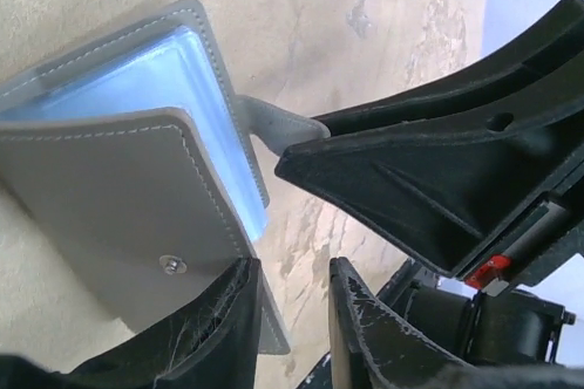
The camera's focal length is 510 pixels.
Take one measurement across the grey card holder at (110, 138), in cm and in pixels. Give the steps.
True size ≈ 8.2 cm
Edges: (46, 232), (230, 85)
Size in pixels = √((230 − 46)² + (232 − 85)²) = 236 px
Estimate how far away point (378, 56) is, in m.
0.376
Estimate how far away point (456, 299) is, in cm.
48.8
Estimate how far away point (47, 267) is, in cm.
17.3
